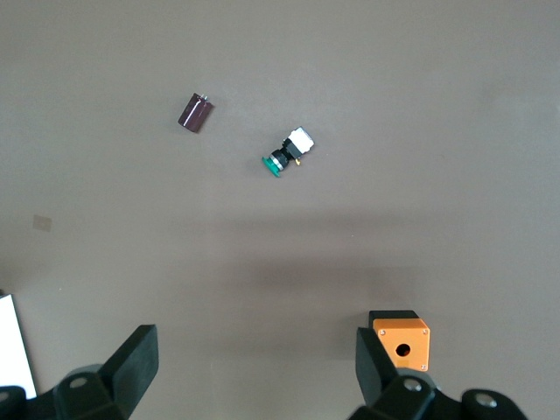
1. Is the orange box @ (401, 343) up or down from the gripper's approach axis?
down
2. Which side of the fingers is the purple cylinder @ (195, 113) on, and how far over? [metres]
0.114 m left
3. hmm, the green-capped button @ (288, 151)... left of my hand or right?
right
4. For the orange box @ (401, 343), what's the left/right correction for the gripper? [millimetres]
194 mm right
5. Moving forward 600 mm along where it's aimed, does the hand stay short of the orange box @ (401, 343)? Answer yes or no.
no
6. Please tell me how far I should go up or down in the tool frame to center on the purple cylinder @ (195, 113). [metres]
0.165 m up
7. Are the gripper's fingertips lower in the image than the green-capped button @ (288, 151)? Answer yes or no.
yes
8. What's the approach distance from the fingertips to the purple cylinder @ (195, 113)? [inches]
roughly 14.2 in
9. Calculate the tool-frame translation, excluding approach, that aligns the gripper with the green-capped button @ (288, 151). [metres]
0.023 m right, then 0.108 m up
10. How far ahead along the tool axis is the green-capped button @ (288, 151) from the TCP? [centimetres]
roughly 35.6 cm
